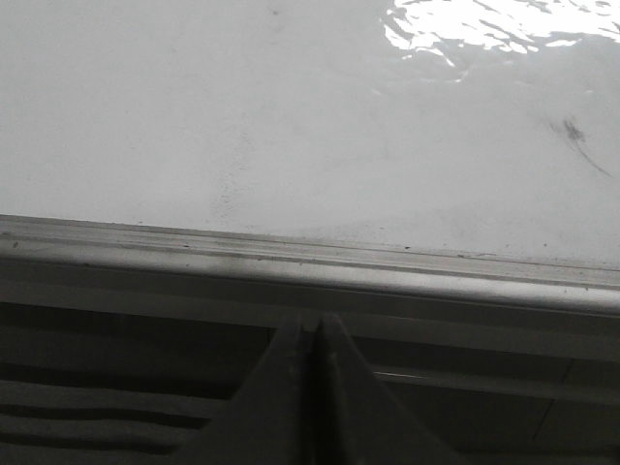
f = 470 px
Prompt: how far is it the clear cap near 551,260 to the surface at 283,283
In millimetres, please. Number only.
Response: Not found

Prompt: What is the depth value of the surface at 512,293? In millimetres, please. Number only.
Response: 201

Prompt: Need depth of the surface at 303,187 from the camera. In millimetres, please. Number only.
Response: 222

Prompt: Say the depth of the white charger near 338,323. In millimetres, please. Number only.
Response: Not found

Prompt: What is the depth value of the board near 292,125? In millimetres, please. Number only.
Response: 225

